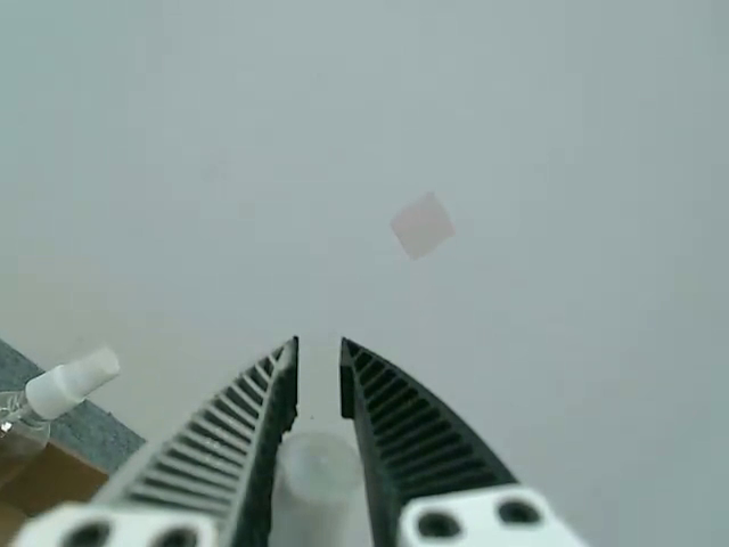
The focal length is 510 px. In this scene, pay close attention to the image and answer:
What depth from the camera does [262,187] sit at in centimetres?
53.0

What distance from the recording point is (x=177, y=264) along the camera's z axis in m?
0.524

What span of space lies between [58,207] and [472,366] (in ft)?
1.643

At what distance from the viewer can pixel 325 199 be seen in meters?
0.552

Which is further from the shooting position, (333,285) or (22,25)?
(333,285)

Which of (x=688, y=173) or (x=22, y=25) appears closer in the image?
(x=22, y=25)

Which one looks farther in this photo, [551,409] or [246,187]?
[551,409]

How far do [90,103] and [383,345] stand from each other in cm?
39.2

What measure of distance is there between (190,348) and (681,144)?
0.618 m

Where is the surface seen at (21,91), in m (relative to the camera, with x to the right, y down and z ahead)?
(-0.288, -0.160, 0.434)

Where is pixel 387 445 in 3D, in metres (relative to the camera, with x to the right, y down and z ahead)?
(0.004, 0.030, 0.094)

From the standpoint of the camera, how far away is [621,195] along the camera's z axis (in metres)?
0.631

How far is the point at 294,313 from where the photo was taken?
0.580 meters

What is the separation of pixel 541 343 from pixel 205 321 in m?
0.429

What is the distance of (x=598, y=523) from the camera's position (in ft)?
2.605

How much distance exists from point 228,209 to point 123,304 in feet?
0.473

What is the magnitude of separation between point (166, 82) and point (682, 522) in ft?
3.069

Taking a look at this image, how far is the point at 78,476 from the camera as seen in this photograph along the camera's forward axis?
35.7cm

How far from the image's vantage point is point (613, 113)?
1.957 ft

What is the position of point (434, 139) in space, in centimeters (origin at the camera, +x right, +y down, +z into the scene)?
(7.8, -15.5, 56.3)

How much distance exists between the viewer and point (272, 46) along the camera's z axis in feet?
1.610
